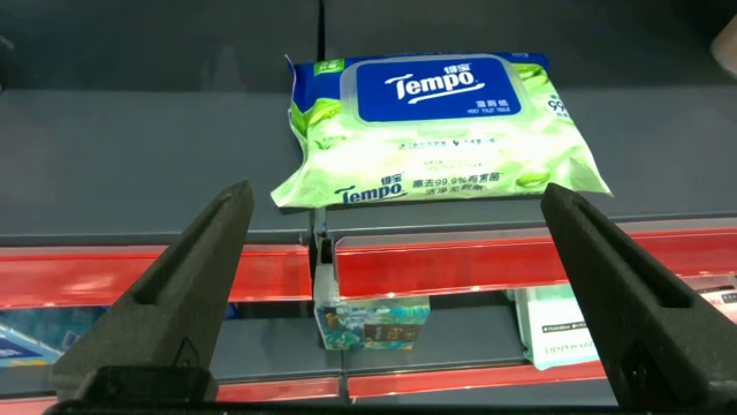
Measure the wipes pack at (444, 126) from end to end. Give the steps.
True size ≈ 16.6 cm
Endpoints: (295, 134), (570, 120)
Size in pixels = √((570 - 295)² + (134 - 120)²) = 275 px
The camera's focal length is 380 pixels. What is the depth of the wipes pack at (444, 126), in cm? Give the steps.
Distance from the camera = focal length · true size / size in pixels = 380 · 16.6 / 275 = 22.9 cm
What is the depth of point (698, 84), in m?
0.320
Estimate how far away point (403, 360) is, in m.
0.584
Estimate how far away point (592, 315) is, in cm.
9.5
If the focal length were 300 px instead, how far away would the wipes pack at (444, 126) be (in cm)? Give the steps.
Distance from the camera = focal length · true size / size in pixels = 300 · 16.6 / 275 = 18.1 cm
